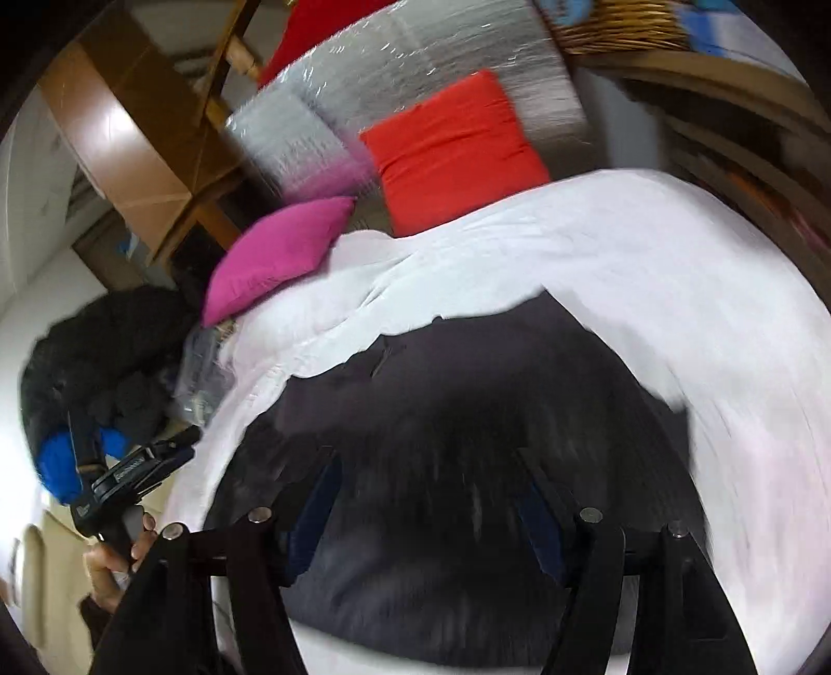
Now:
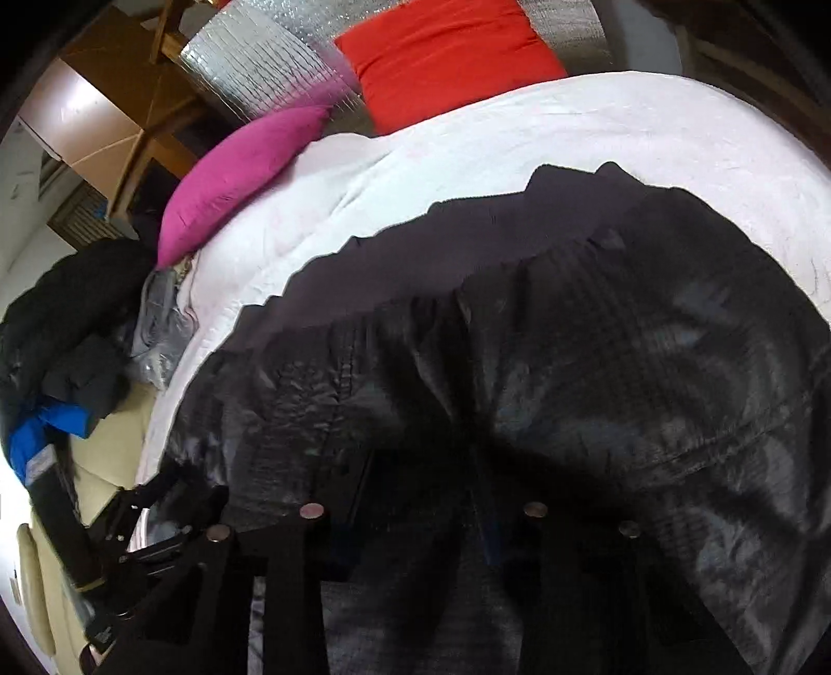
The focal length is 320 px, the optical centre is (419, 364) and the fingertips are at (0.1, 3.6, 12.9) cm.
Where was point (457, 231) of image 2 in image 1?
[453, 340]
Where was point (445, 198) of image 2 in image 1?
[445, 312]
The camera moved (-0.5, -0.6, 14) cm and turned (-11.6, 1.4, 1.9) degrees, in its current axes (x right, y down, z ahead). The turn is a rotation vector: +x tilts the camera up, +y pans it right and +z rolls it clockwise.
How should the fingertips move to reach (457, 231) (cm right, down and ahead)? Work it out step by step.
Match in image 1: (453, 340)
Lens distortion: too large to triangulate
Depth by eye ≈ 19.2 cm
Right of the camera ≈ 2.4 cm
Down from the camera ≈ -8.5 cm
From the fingertips = (right, down, depth) - fingertips = (2.4, -8.5, 19.2) - (0.1, 3.6, 12.9) = (2.3, -12.1, 6.3) cm
Would closing now pinch that exact spot? no
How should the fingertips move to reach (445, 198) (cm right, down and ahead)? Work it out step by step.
Match in image 1: (445, 312)
Lens distortion: too large to triangulate
Depth by eye ≈ 27.5 cm
Right of the camera ≈ 2.5 cm
Down from the camera ≈ -15.9 cm
From the fingertips = (right, down, depth) - fingertips = (2.5, -15.9, 27.5) - (0.1, 3.6, 12.9) = (2.4, -19.5, 14.6) cm
Would closing now pinch that exact spot? no
